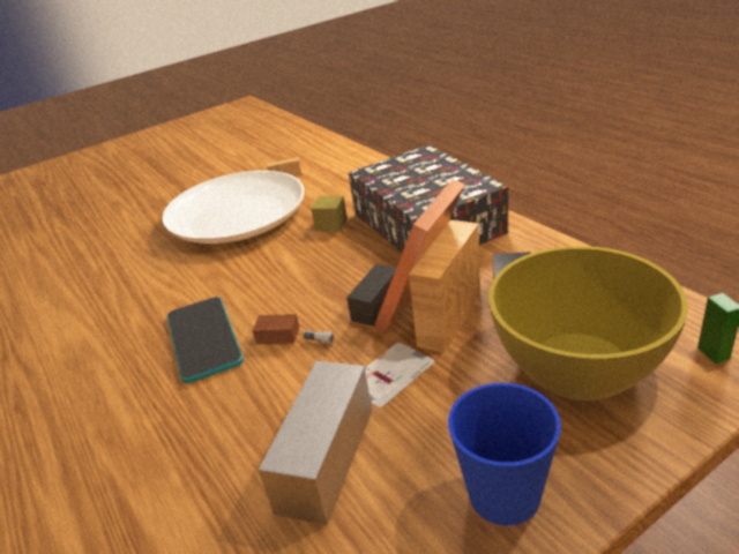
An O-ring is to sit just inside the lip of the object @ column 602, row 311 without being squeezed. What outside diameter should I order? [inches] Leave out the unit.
6.6

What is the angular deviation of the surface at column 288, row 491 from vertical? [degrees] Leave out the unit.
0

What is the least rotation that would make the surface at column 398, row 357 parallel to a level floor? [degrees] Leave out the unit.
0

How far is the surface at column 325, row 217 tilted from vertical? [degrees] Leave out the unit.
0

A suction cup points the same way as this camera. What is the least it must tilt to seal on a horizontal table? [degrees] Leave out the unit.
57

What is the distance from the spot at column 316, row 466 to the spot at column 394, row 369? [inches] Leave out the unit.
7.5

